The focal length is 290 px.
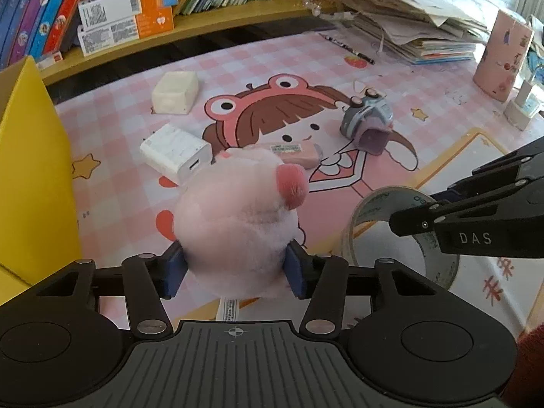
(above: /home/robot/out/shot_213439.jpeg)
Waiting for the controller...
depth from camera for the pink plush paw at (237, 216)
122 millimetres
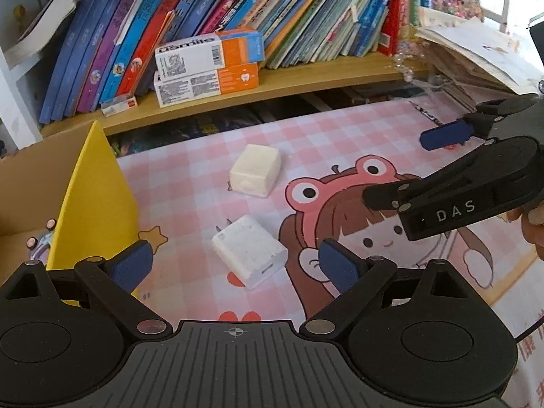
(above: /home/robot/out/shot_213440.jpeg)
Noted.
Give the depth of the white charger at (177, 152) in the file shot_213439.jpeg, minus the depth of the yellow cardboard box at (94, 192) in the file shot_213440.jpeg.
40 millimetres
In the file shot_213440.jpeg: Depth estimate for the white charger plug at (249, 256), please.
221 millimetres
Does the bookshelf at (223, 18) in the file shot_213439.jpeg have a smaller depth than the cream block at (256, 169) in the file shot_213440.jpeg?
no
